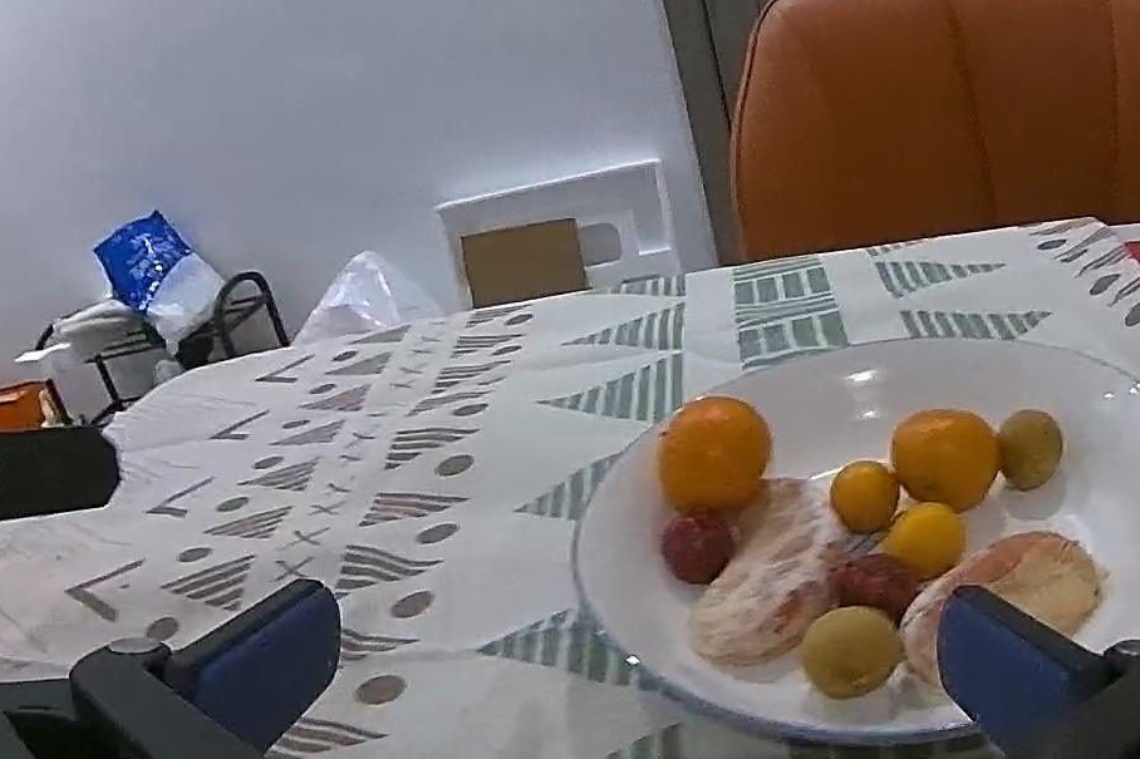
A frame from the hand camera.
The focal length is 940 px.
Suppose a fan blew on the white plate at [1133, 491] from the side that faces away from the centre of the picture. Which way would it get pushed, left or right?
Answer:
Left
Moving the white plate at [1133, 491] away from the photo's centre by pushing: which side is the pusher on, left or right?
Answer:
Left
